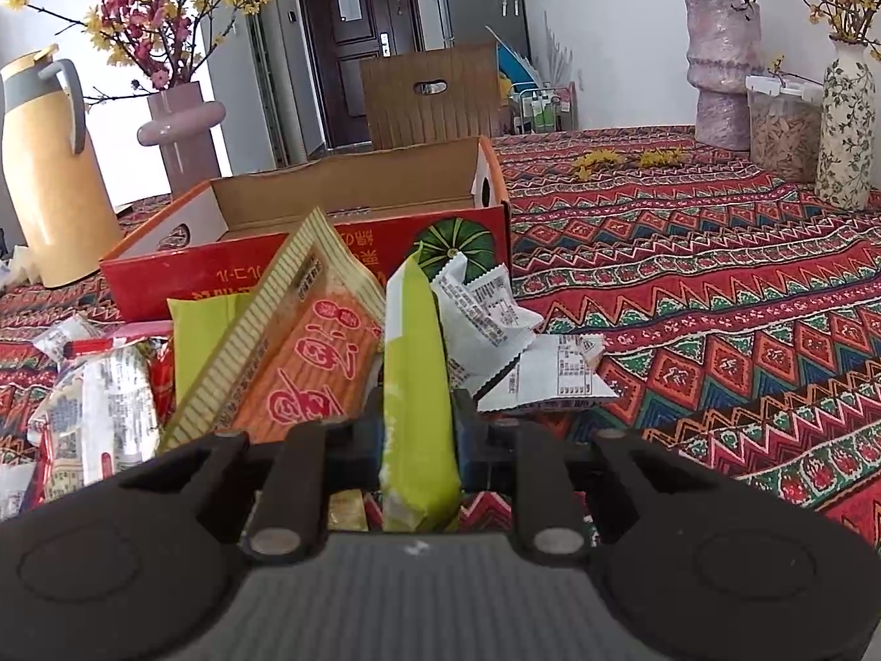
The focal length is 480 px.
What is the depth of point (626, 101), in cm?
138.3
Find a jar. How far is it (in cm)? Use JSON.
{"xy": [784, 129], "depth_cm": 44.4}
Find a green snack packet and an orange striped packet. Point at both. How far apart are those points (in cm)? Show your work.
Green snack packet: at (415, 369), depth ≈ 12.2 cm
Orange striped packet: at (300, 357), depth ≈ 20.4 cm
Gap across the image ≈ 5.1 cm
Depth gap = 20.4 − 12.2 = 8.2 cm
Distance = √(gap across the image² + depth gap²) = √(5.1² + 8.2²) = 9.7 cm
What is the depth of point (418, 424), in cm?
10.4
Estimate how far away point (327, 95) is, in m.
4.685
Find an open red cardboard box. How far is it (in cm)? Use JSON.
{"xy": [213, 277], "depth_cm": 33.0}
